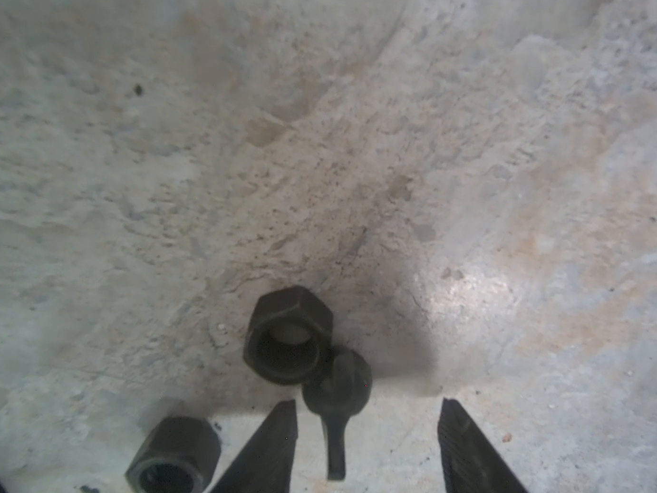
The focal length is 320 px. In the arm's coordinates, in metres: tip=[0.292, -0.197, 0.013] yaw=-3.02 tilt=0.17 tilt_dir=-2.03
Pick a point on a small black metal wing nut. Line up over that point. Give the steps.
Small black metal wing nut: at (337, 387)
Where the gripper would land: (363, 395)
Error right in the picture ≈ -0.009 m
Error up in the picture ≈ 0.012 m
Picture right, in the arm's axes = (cos(yaw), sin(yaw)) = (cos(-3.02), sin(-3.02)) = (-0.993, -0.121)
Picture up, in the arm's axes = (-sin(yaw), cos(yaw)) = (0.121, -0.993)
Move = error right × picture right + error up × picture up = -0.009 × (-0.993, -0.121) + 0.012 × (0.121, -0.993) = (0.010, -0.011) m
New position = tip + move = (0.292, -0.197) + (0.010, -0.011) = (0.302, -0.208) m
Length of the move = √(0.010² + (-0.011)²) = 0.015 m
Lined up before moving (within 0.02 m)? 0.015 < 0.02, so yes
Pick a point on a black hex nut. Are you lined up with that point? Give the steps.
Black hex nut: at (288, 334)
Where the gripper would land: (363, 395)
Error right in the picture ≈ -0.021 m
Error up in the picture ≈ 0.025 m
Picture right, in the arm's axes = (cos(yaw), sin(yaw)) = (cos(-3.02), sin(-3.02)) = (-0.993, -0.121)
Picture up, in the arm's axes = (-sin(yaw), cos(yaw)) = (0.121, -0.993)
Move = error right × picture right + error up × picture up = -0.021 × (-0.993, -0.121) + 0.025 × (0.121, -0.993) = (0.024, -0.022) m
New position = tip + move = (0.292, -0.197) + (0.024, -0.022) = (0.316, -0.219) m
Length of the move = √(0.024² + (-0.022)²) = 0.033 m
Lined up (within 0.02 m)? 0.033 ≥ 0.02, so no
